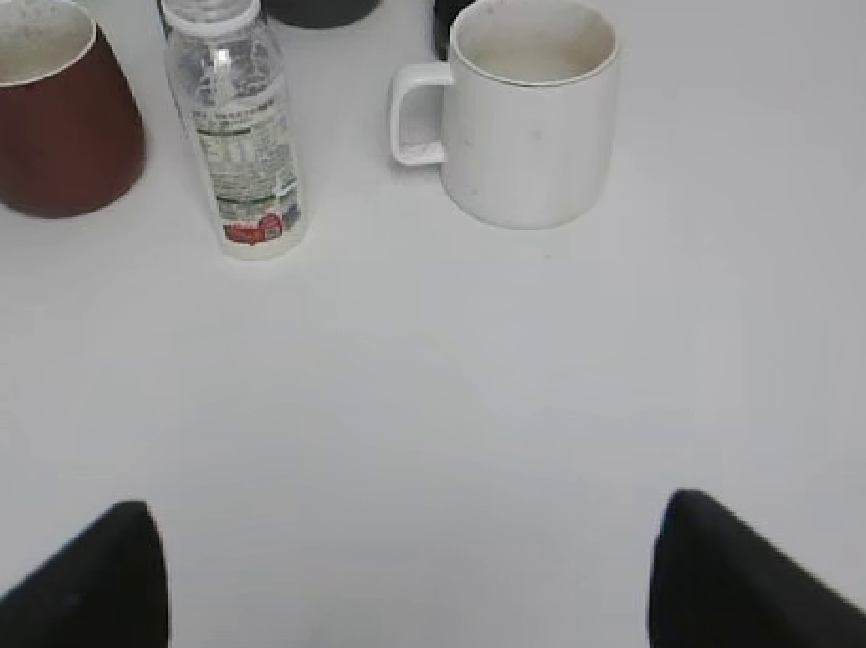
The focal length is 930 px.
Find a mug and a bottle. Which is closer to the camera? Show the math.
Mug: at (522, 152), depth: about 44.1 cm
Bottle: at (224, 57), depth: about 38.1 cm
Comparison: 38.1 < 44.1
Closer to the camera: bottle
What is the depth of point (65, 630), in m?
0.087
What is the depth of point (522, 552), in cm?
36.6
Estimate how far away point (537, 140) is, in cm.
43.6
